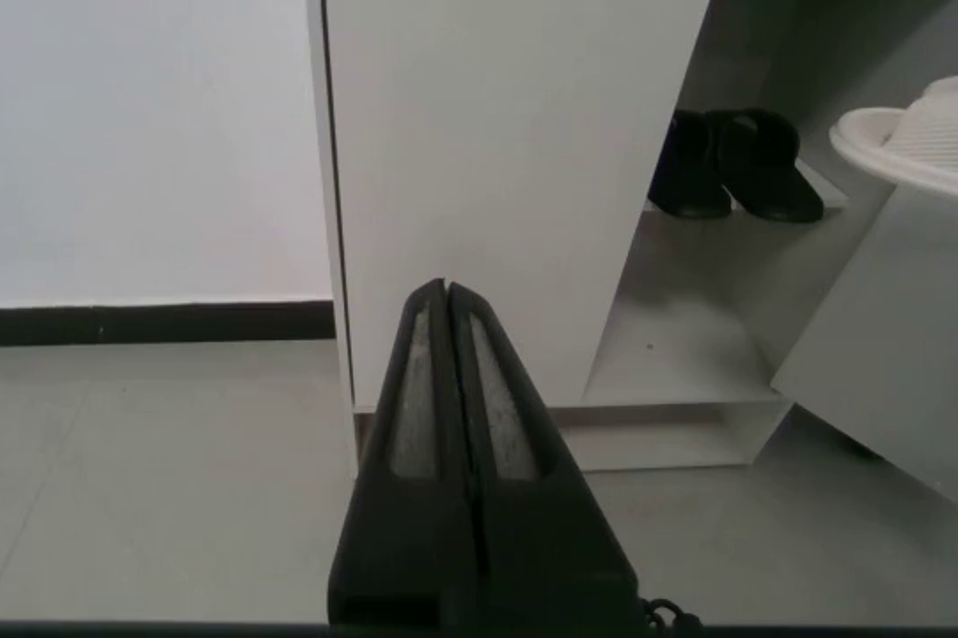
the black slipper @ 758,135 width across - 7 cm
